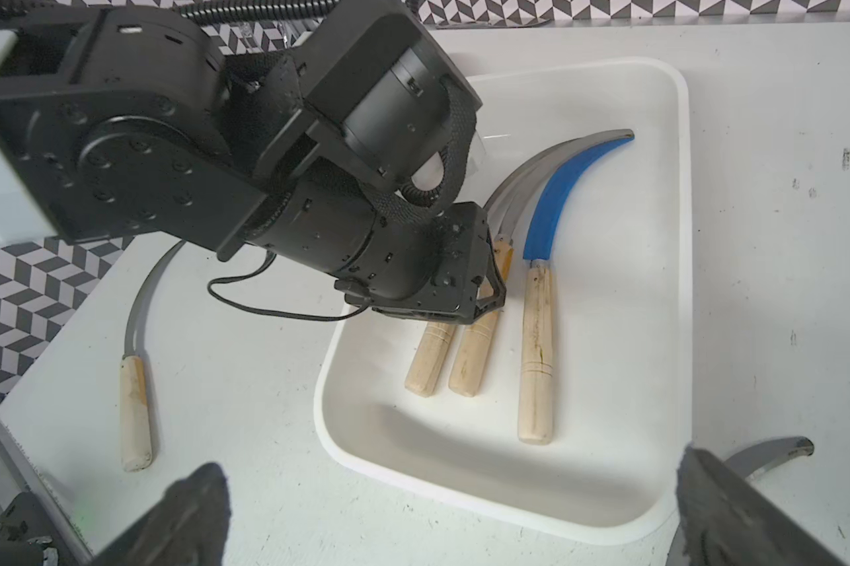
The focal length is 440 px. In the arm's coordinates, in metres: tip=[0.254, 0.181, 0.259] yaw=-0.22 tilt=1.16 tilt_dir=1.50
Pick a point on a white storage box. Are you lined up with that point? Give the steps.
White storage box: at (681, 224)
Going straight down, the gripper lands at: (551, 560)
Error right in the image ~ 0.122 m
Error up in the image ~ 0.166 m
Image right, in the arm's axes = (cos(yaw), sin(yaw)) = (cos(-0.22), sin(-0.22)) = (0.976, -0.218)
Image up, in the arm's axes = (-sin(yaw), cos(yaw)) = (0.218, 0.976)
Move = error right * image right + error up * image up = 0.122 * (0.976, -0.218) + 0.166 * (0.218, 0.976) = (0.155, 0.135) m
New position = tip + move = (0.254, 0.181) + (0.155, 0.135) = (0.409, 0.316) m
Length of the move = sqrt(0.155**2 + 0.135**2) = 0.206 m
Lined up (within 0.02 m)? 0.206 >= 0.02, so no
